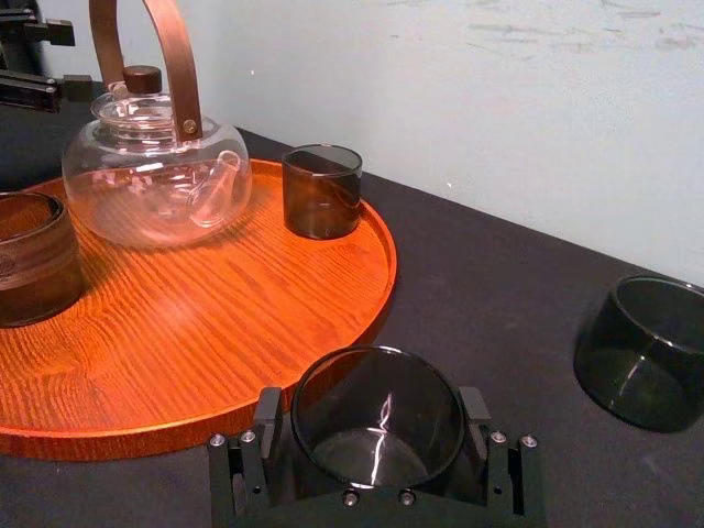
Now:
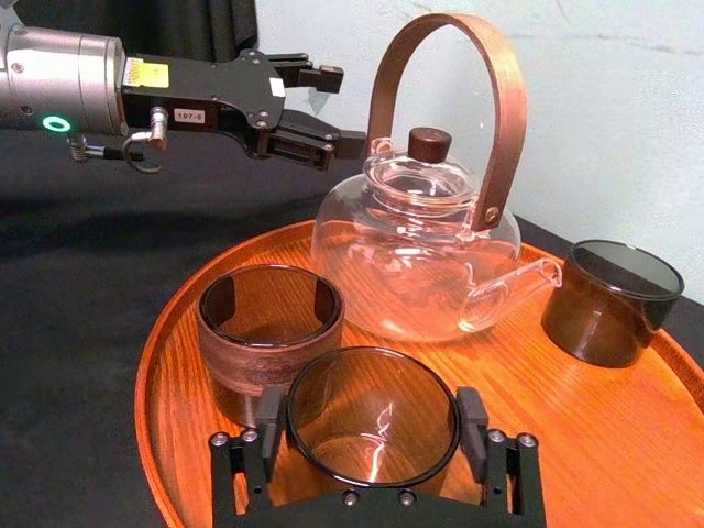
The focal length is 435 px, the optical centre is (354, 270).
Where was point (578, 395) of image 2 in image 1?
[303, 260]
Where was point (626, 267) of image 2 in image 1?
[336, 161]
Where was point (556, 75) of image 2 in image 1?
[293, 17]
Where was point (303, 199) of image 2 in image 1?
hidden
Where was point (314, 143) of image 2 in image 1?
[35, 87]
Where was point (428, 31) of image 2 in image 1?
out of view
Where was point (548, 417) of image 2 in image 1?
[275, 277]
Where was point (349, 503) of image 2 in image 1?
on the gripper
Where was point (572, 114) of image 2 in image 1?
[313, 50]
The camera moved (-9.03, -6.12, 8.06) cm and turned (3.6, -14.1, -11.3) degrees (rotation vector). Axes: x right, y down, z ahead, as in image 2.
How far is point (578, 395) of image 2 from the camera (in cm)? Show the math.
Match in image 1: (303, 260)
Lens distortion: small
With the camera's turn undone = (303, 260) rotated by (-3.6, 14.1, 11.3) degrees = (410, 288)
Parallax in x = 410 - 578 = -168 px
Pixels from centre = 410 - 354 = 56 px
Depth = (focal length * move right - pixels from centre * move ahead) / parallax = (435 * (-9.03) - 56 * 8.06) / (-168) = (-3928.05 - 451.36) / (-168) = -4379.41 / (-168) = 26.1 cm
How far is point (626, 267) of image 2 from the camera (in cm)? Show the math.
Match in image 1: (336, 161)
Lens distortion: small
With the camera's turn undone = (336, 161) rotated by (-3.6, 14.1, 11.3) degrees = (463, 196)
Parallax in x = 463 - 626 = -163 px
Pixels from centre = 463 - 354 = 109 px
Depth = (focal length * move right - pixels from centre * move ahead) / parallax = (435 * (-9.03) - 109 * 8.06) / (-163) = (-3928.05 - 878.54) / (-163) = -4806.59 / (-163) = 29.5 cm
